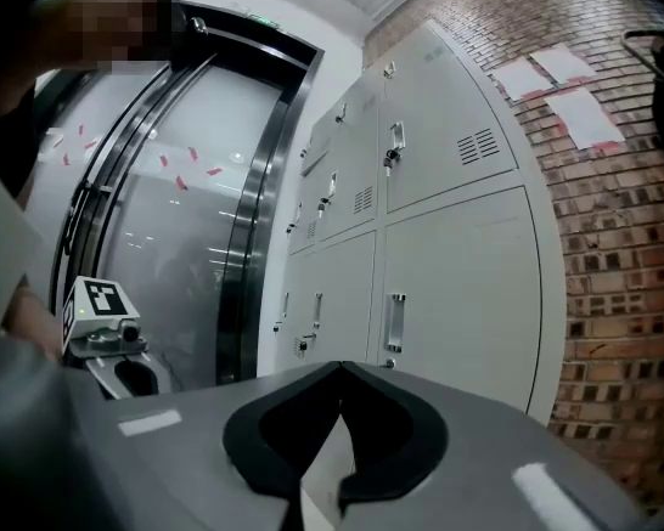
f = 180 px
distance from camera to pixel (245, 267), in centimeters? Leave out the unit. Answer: 87.8
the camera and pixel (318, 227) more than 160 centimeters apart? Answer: No.
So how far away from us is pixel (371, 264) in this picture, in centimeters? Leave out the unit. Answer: 41.9
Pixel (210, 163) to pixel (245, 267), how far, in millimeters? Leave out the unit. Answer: 678
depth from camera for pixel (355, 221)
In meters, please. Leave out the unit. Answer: 0.507
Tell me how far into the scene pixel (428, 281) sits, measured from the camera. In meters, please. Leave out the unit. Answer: 0.293
